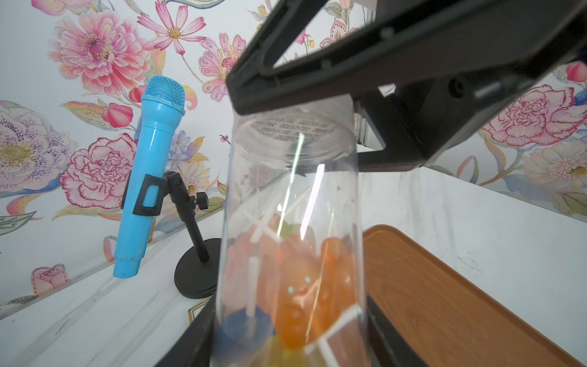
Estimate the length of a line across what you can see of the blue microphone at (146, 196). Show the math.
Real size: about 23.2 cm
Endpoints: (132, 276), (168, 78)
Apparent size = sqrt((168 - 132)^2 + (276 - 78)^2) = 201 px
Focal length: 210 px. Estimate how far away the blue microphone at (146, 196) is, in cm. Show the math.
Distance from the camera = focal length * real size / apparent size = 210 * 23.2 / 201 = 24.2 cm
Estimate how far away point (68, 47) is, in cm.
30.5
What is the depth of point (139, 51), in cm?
35.4
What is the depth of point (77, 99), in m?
0.33
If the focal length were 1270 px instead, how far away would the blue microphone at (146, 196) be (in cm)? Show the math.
Distance from the camera = focal length * real size / apparent size = 1270 * 23.2 / 201 = 146.6 cm
